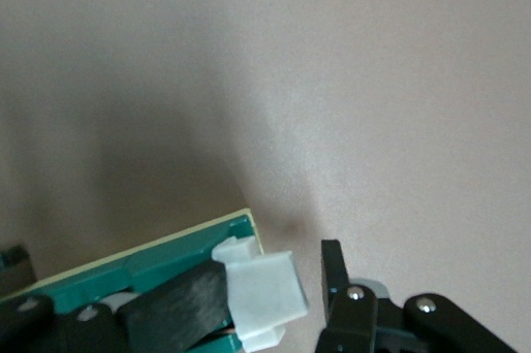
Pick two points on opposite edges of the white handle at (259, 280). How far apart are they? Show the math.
Physical span ~ 3.8 cm
Endpoints: (246, 238), (279, 341)
Apparent span = sqrt((279 - 246)**2 + (341 - 238)**2) = 108 px
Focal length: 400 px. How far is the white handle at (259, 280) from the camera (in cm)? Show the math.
Distance from the camera = focal length * physical span / apparent span = 400 * 3.8 / 108 = 14.1 cm
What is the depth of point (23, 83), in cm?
18.2
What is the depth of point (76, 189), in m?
0.18
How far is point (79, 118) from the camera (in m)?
0.18
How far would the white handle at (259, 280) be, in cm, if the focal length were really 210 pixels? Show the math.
Distance from the camera = focal length * physical span / apparent span = 210 * 3.8 / 108 = 7.4 cm
